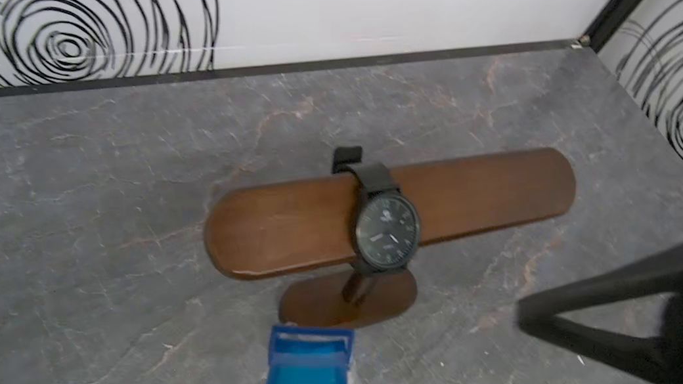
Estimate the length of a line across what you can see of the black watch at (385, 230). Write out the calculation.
Real span ≈ 5.9 cm
Endpoints: (374, 162), (392, 271)
Span in the image = √((392 - 374)² + (271 - 162)²) = 110 px
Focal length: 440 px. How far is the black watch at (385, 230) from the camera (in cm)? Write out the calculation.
Distance = focal length · real span / span in the image = 440 · 5.9 / 110 = 23.6 cm
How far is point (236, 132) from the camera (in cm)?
45.3
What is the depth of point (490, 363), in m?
0.393
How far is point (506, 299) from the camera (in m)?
0.430
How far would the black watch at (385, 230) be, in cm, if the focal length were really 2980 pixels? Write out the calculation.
Distance = focal length · real span / span in the image = 2980 · 5.9 / 110 = 159.8 cm
